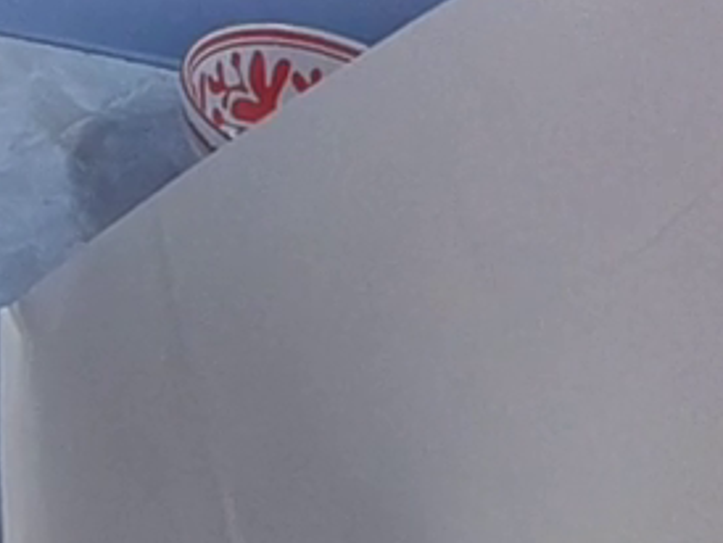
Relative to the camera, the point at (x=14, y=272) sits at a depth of 12.8 inches.
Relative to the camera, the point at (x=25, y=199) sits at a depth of 14.1 inches.
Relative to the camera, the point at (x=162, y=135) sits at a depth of 16.4 inches.
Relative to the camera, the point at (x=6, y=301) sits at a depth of 12.4 inches.
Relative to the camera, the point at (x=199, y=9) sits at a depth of 20.8 inches.
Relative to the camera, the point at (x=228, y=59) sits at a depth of 15.4 inches.
